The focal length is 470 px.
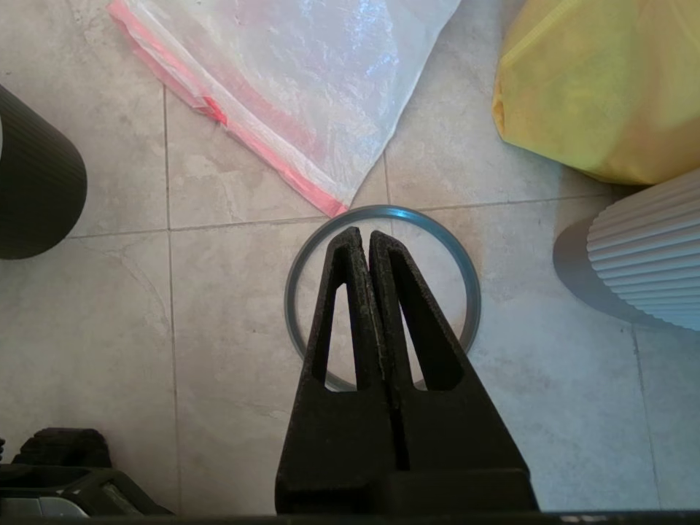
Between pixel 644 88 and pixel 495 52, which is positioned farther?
pixel 495 52

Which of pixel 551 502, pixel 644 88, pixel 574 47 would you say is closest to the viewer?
pixel 644 88

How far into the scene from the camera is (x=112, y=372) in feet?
1.983

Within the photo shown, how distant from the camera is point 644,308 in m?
0.519

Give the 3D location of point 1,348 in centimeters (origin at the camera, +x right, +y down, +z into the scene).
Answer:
(-47.8, 11.8, 60.2)

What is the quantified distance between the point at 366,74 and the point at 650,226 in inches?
14.86

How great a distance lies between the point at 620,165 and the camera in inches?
20.51

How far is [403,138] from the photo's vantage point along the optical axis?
0.644m

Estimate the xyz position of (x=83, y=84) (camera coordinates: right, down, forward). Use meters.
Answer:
(-0.383, -0.256, 0.641)

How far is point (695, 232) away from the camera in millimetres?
386

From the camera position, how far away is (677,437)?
611mm

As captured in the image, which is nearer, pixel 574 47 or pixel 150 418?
pixel 574 47

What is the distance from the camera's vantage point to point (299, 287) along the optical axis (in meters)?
0.621

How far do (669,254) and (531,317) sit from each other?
0.222 meters

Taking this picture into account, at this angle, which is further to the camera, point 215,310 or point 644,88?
point 215,310

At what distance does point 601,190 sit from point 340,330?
0.403m

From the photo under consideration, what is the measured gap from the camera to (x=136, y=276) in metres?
0.620

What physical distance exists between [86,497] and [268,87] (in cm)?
51.9

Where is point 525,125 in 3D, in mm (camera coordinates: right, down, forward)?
(220, -173, 589)

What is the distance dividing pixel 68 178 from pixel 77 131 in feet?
0.314

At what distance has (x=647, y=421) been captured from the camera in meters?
0.613

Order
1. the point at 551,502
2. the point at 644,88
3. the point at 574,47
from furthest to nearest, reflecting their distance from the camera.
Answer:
the point at 551,502
the point at 574,47
the point at 644,88

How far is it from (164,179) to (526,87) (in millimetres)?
490
